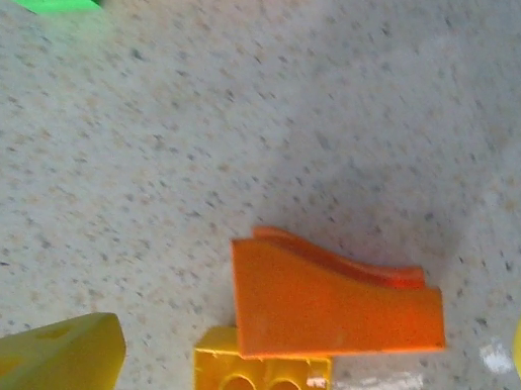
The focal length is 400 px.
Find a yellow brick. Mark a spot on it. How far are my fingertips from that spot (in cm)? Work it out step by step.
Where the fingertips would meet: pixel (316, 332), depth ≈ 9.3 cm
Yellow brick: pixel (261, 384), depth ≈ 13.4 cm
Forward = object depth - fingertip depth = 13.4 - 9.3 = 4.1 cm
Right of the fingertips ≈ -1.8 cm
Down from the fingertips ≈ 3.3 cm
Total distance = √(forward² + right² + down²) = √(4.1² + (-1.8)² + 3.3²) = 5.6 cm
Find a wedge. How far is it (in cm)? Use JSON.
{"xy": [335, 308], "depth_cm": 12.2}
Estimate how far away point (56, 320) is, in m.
0.16
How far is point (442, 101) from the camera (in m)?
0.15
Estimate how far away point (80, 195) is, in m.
0.16
